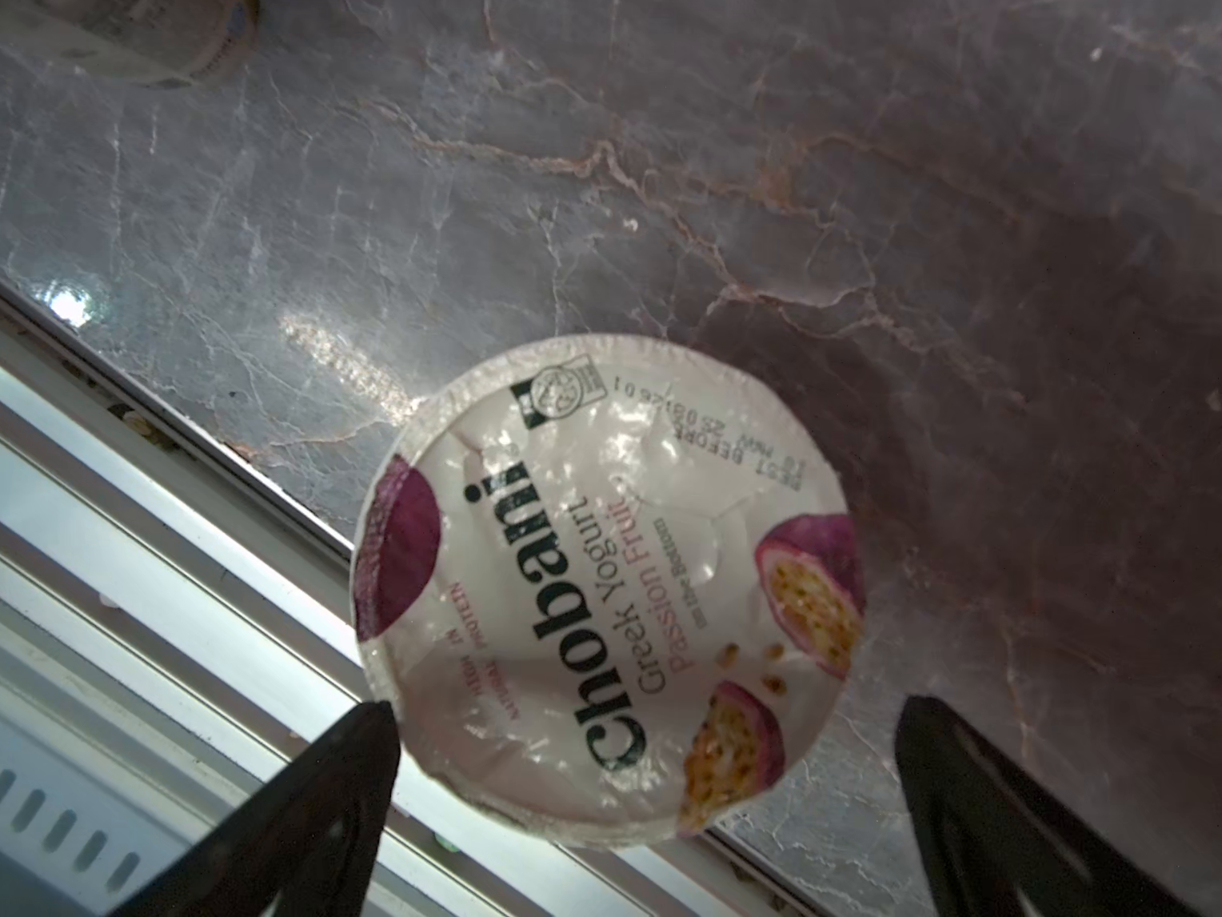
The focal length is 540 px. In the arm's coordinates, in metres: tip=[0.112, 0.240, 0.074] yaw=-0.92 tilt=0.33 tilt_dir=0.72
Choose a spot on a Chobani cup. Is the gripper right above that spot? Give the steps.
Chobani cup: at (604, 590)
Spot straight below the gripper: (642, 735)
Gap right in the picture ≈ -0.006 m
Gap up in the picture ≈ 0.026 m
Picture right, in the arm's axes = (cos(yaw), sin(yaw)) = (cos(-0.92), sin(-0.92)) = (0.606, -0.796)
Picture up, in the arm's axes = (-sin(yaw), cos(yaw)) = (0.796, 0.606)
Move = gap right × picture right + gap up × picture up = -0.006 × (0.606, -0.796) + 0.026 × (0.796, 0.606) = (0.017, 0.021) m
New position = tip + move = (0.112, 0.240) + (0.017, 0.021) = (0.129, 0.261) m
Distance to move = √(0.017² + 0.021²) = 0.027 m
Lined up (within 0.02 m)? 0.027 ≥ 0.02, so no
